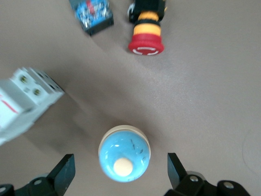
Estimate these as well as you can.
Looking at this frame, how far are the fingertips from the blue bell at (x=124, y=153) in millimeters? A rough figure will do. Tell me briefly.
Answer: 5 millimetres from the fingertips.
